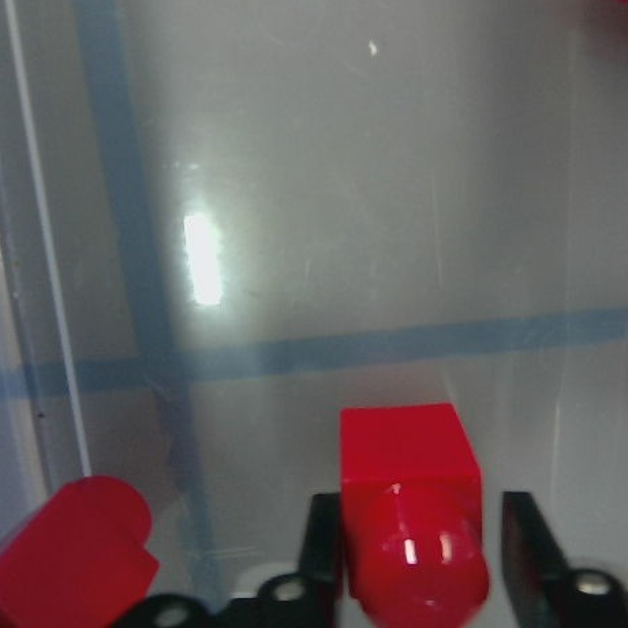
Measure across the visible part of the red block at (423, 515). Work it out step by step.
Physical span ≈ 2.9 cm
Opposite edges: (343, 522), (482, 511)
Span in pixels = √((482 − 343)² + (522 − 511)²) = 139 px
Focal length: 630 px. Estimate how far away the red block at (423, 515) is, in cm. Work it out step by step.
Depth = focal length × physical span ÷ span in pixels = 630 × 2.9 ÷ 139 = 13.1 cm
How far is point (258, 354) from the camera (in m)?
0.173
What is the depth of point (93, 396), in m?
0.173
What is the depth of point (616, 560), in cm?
19.4
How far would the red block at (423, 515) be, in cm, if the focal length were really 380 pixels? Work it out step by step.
Depth = focal length × physical span ÷ span in pixels = 380 × 2.9 ÷ 139 = 7.9 cm
